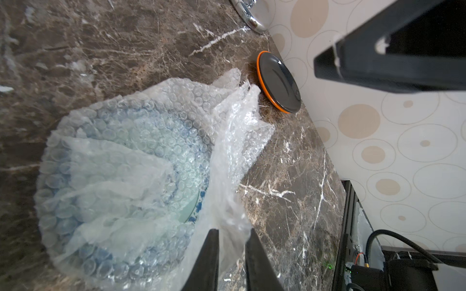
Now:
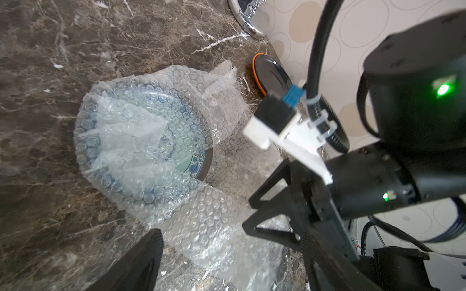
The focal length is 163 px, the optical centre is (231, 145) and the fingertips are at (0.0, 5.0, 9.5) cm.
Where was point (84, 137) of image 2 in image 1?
[52, 205]
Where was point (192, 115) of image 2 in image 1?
[197, 140]
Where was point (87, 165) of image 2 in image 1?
[59, 248]
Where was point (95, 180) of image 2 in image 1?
[73, 269]
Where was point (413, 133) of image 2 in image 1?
out of view
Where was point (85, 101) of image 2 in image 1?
[51, 147]
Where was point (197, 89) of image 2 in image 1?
[203, 109]
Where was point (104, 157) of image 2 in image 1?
[84, 233]
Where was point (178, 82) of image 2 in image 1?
[178, 100]
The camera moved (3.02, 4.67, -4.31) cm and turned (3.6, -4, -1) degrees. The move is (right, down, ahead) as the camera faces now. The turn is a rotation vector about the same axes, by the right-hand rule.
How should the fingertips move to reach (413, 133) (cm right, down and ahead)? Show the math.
Match in image 1: out of view, so can't triangulate
Estimated depth ≈ 10.7 cm
Right of the camera = (x - centre x) * depth / focal length = (413 - 231) * 10.7 / 163 = 11.9 cm
Down from the camera = (y - centre y) * depth / focal length = (133 - 145) * 10.7 / 163 = -0.8 cm
From the fingertips = (right, down, depth) - fingertips = (11.9, -0.8, 10.7) - (0.0, 5.0, 9.5) = (11.9, -5.8, 1.2) cm
Would closing now pinch that exact spot? no
